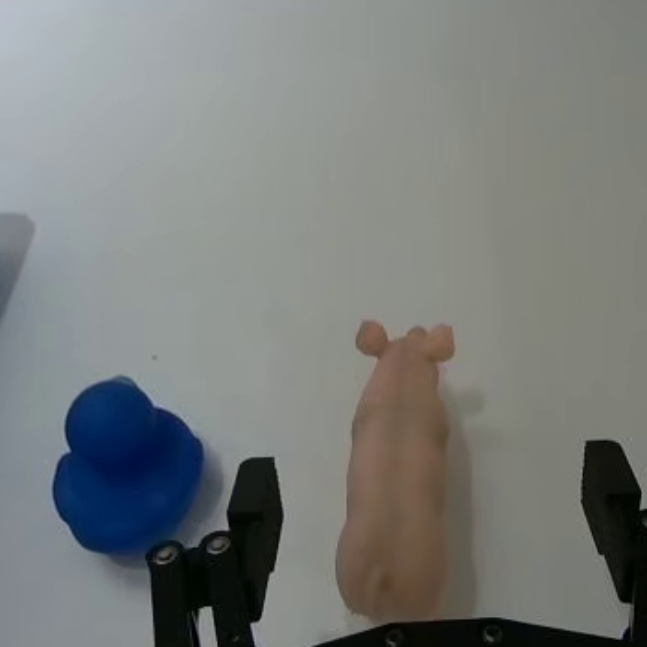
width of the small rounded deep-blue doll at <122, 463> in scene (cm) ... 4.5
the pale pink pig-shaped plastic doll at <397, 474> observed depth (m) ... 0.207
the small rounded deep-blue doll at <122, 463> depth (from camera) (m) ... 0.223
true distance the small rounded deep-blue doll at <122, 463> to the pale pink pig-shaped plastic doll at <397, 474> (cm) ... 8.6
